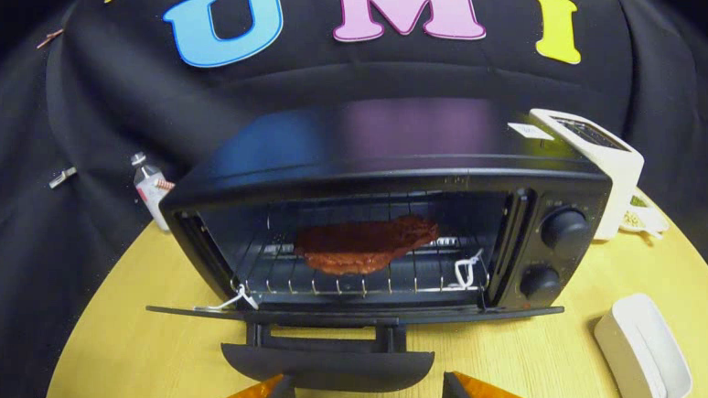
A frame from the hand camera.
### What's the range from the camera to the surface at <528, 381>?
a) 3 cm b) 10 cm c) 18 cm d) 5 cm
c

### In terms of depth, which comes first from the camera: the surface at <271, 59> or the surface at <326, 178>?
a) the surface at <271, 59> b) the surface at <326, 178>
b

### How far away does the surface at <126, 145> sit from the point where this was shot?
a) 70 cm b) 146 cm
a

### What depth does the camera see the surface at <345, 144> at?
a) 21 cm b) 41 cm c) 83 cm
a

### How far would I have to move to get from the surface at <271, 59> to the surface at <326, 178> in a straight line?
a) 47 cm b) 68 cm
b

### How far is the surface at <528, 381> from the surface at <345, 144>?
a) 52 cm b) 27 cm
b

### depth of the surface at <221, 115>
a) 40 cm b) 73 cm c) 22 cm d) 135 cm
b

